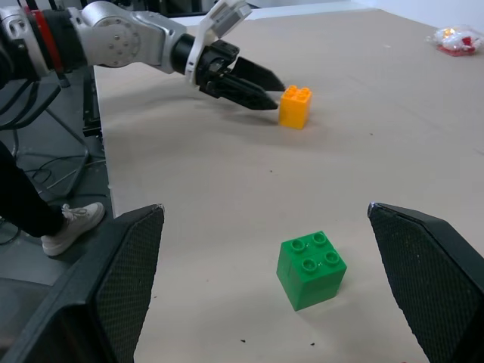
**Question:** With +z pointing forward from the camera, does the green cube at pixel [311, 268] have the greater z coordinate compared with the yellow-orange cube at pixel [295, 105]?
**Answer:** No.

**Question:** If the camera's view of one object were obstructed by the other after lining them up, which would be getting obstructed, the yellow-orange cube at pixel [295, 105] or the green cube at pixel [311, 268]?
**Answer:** The yellow-orange cube.

